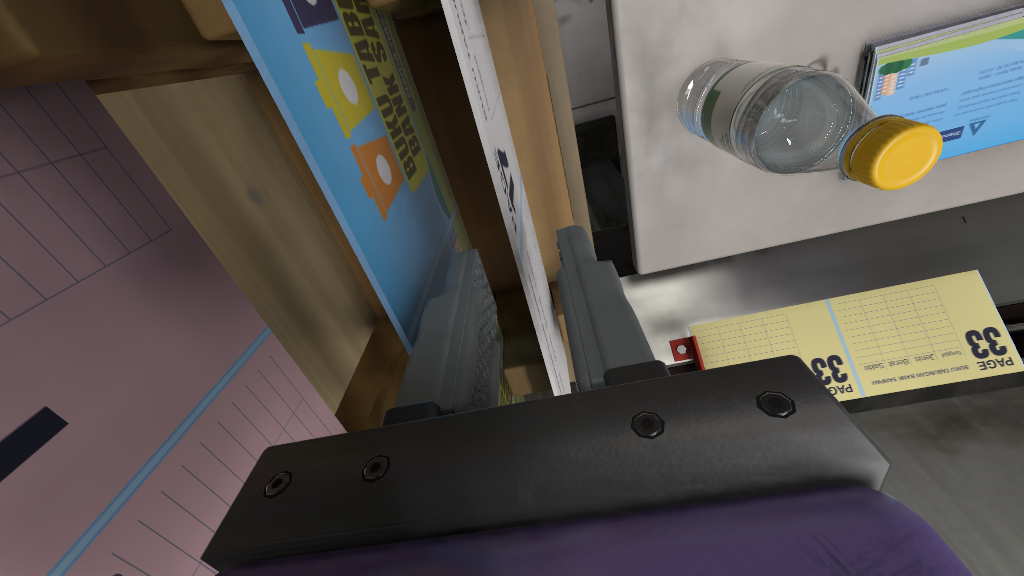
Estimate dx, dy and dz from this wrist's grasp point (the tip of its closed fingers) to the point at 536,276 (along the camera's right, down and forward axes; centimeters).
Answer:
(0.8, 0.1, 5.4)

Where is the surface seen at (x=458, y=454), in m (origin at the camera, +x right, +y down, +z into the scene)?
(-0.008, 0.026, 0.062)

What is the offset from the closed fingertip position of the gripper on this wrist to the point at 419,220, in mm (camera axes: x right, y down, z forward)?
(-41, -19, 0)

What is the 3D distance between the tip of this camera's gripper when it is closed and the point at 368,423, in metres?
0.137

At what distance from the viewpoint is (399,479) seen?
0.061 meters

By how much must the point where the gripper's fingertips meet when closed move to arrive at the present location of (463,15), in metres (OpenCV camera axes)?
(-0.021, -0.084, -0.020)

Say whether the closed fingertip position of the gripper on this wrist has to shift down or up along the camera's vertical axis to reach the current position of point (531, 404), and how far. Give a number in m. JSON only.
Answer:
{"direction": "down", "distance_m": 0.027}

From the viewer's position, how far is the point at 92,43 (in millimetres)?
85

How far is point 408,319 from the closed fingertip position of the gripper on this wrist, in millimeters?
50

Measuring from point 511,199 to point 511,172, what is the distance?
3.0 cm

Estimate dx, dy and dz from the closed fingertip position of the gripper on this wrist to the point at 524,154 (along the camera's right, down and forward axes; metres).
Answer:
(0.003, -0.076, 0.092)

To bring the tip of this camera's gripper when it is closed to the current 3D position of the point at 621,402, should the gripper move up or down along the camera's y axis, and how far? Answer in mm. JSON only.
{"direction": "down", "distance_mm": 25}

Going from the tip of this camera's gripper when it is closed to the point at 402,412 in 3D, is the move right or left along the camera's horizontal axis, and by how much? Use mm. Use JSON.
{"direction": "left", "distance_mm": 28}

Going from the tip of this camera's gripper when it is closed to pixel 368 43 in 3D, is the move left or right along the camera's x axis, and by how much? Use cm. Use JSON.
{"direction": "left", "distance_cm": 5.5}

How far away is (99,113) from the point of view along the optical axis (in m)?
0.115

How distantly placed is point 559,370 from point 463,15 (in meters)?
0.176

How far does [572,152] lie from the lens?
0.257 meters

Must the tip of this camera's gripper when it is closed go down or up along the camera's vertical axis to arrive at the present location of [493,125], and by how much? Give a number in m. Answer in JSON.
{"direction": "up", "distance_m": 0.056}

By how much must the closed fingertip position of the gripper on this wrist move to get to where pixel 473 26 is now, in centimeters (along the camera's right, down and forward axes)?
(-2.0, -9.6, 0.2)
